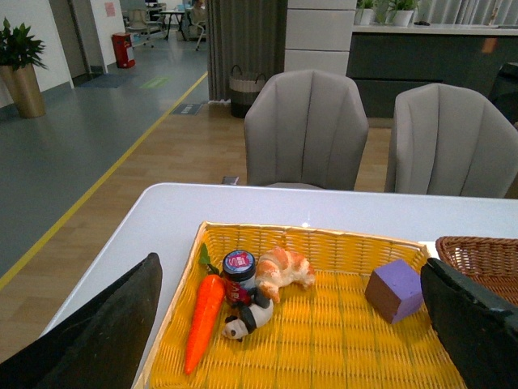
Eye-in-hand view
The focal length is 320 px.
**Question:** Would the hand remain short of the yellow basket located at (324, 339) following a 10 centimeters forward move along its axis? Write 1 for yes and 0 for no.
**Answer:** 1

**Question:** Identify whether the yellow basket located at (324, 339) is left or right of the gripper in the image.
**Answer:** Right

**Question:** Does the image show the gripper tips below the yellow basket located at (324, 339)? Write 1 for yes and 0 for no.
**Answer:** 0

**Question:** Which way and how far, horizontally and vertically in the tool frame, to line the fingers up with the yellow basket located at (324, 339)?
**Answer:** 8.2 centimeters right, 31.8 centimeters down

